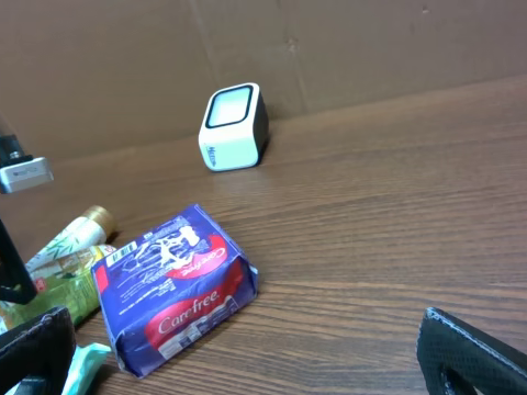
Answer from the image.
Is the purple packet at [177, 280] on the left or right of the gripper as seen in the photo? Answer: Left
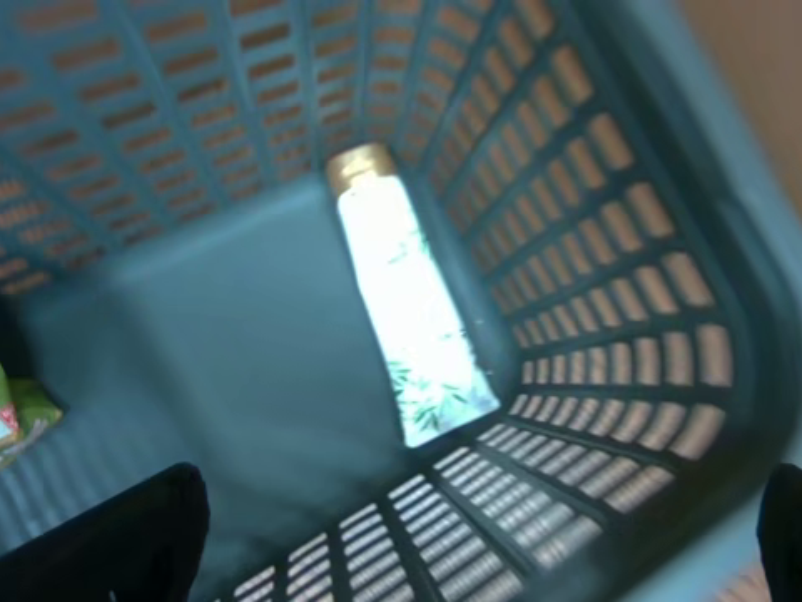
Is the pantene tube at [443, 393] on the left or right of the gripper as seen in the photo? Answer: Left
